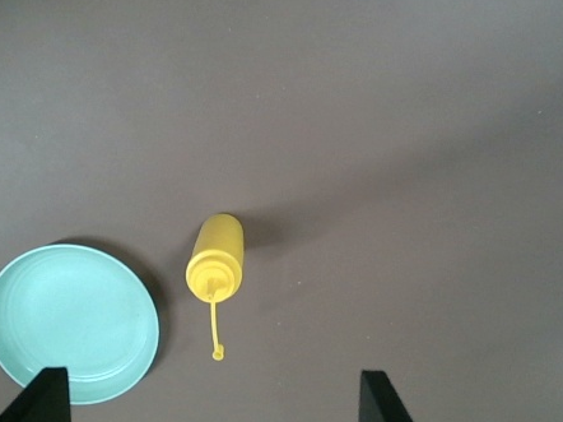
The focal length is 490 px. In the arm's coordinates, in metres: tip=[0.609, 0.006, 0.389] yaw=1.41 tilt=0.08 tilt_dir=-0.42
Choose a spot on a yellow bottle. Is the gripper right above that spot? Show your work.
Yellow bottle: pixel (217, 260)
Going straight down, the gripper lands at: (246, 188)
Error right in the picture ~ -0.021 m
Error up in the picture ~ -0.034 m
Picture right, in the arm's axes = (cos(yaw), sin(yaw)) = (cos(1.41), sin(1.41)) = (0.160, 0.987)
Picture up, in the arm's axes = (-sin(yaw), cos(yaw)) = (-0.987, 0.160)
Move = error right * picture right + error up * picture up = -0.021 * (0.160, 0.987) + (-0.034) * (-0.987, 0.160) = (0.030, -0.026) m
Target = tip + move = (0.609, 0.006) + (0.030, -0.026) = (0.639, -0.020) m
Distance to move = sqrt(0.030**2 + (-0.026)**2) = 0.040 m
Lined up (within 0.02 m)? 0.040 >= 0.02, so no
